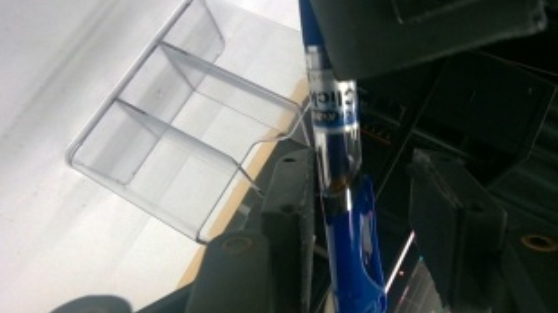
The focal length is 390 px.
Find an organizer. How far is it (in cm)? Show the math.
Pixel: (198, 112)
Endpoints: (141, 207), (280, 25)
Apparent size = √((280 - 141)² + (207 - 25)²) = 229 px
Real size ≈ 12.4 cm
Depth = focal length × real size / apparent size = 390 × 12.4 / 229 = 21.1 cm
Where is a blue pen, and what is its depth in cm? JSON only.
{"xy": [346, 187], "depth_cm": 8.2}
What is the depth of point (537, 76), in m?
1.49
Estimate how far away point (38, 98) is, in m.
0.18
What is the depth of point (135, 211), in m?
0.28
